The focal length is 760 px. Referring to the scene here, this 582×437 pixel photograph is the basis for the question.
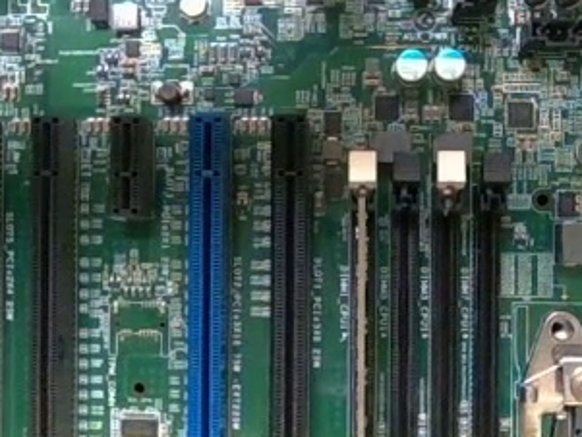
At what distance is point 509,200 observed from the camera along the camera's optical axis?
0.623 feet

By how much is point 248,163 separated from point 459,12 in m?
0.07

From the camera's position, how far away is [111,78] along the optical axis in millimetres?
200

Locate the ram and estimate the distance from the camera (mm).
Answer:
(362, 327), 188 mm

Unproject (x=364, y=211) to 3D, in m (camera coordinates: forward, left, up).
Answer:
(0.181, -0.017, 0.002)

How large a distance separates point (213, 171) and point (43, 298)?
55 mm

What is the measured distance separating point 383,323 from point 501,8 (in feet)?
0.28

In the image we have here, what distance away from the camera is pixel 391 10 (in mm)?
194

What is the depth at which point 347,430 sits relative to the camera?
0.631 feet

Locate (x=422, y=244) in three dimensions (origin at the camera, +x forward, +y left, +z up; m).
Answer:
(0.191, -0.033, -0.007)

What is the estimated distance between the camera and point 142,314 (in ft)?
0.65

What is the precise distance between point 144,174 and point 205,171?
0.055ft

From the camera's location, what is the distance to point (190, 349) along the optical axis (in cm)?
18.9

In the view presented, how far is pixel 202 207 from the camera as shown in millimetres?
188

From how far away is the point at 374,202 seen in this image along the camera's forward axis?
18.7cm
